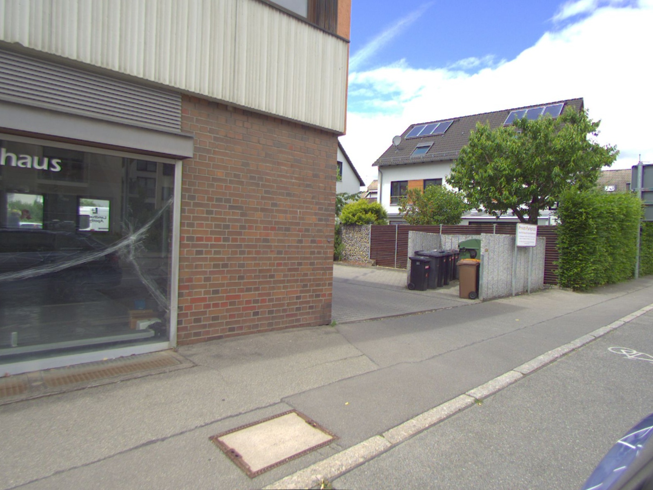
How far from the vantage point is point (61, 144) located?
401 cm

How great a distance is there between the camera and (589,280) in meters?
12.5

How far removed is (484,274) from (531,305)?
3.95ft

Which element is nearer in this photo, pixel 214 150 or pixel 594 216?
pixel 214 150

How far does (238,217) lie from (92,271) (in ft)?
35.7

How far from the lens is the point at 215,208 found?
5.16 m

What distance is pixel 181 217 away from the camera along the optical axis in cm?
484

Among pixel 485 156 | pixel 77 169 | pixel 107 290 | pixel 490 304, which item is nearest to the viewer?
pixel 107 290

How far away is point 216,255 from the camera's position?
522cm

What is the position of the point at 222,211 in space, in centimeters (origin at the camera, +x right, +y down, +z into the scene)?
(-138, -43, 526)

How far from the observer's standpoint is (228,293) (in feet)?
17.5

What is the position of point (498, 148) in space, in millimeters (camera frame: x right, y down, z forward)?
(6395, -3459, 15471)

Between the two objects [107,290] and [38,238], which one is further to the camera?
[38,238]

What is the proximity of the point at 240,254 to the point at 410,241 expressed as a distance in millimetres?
7274

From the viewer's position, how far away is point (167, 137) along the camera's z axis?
4353 millimetres

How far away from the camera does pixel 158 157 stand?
4661 millimetres

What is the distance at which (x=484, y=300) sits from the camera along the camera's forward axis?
9861mm

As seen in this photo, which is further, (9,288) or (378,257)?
(378,257)

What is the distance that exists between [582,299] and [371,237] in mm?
9314

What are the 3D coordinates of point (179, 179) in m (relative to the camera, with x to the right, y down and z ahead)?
(-1.78, -0.76, 4.81)

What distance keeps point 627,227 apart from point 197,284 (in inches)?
615

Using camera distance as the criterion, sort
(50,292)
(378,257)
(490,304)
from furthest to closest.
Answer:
1. (378,257)
2. (490,304)
3. (50,292)

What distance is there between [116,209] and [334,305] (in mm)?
9946
